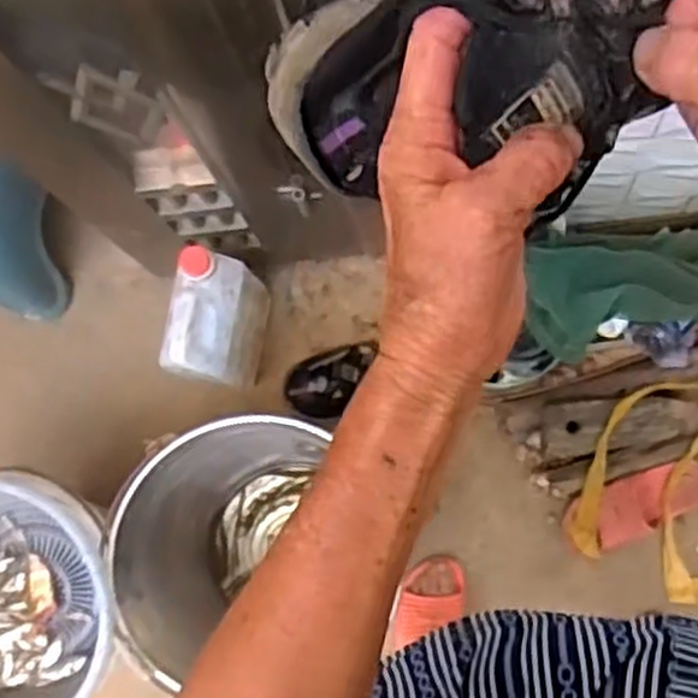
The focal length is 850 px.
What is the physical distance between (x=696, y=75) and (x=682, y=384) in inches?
38.32

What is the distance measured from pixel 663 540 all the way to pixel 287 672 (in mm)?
961

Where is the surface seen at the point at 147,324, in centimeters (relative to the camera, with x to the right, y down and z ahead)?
(-27.7, -3.0, 125.1)

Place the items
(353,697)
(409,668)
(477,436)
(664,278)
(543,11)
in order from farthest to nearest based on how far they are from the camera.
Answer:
(477,436) > (664,278) > (409,668) > (353,697) > (543,11)

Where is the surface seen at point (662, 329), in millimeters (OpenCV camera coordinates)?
(432, -28, 1132)

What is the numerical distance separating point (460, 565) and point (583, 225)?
1.657 feet

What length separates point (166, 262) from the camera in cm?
119.4

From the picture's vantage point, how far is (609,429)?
112.2 cm

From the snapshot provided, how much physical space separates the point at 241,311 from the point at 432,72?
89.0 cm

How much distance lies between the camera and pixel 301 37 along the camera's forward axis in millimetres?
335

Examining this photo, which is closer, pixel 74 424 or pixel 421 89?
pixel 421 89

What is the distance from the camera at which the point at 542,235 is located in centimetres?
108.3

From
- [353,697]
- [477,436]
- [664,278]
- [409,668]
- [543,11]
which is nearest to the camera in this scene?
[543,11]

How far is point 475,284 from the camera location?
0.28 meters

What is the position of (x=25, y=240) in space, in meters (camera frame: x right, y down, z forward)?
(-0.418, -0.138, 1.204)

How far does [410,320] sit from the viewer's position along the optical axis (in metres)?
0.29

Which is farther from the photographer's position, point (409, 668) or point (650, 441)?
point (650, 441)

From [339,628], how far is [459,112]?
0.600 feet

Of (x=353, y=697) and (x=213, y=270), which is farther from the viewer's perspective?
(x=213, y=270)

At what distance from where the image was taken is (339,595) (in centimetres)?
29.7

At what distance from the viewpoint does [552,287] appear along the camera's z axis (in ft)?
3.21

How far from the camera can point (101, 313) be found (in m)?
1.29

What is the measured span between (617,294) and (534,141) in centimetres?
71.5
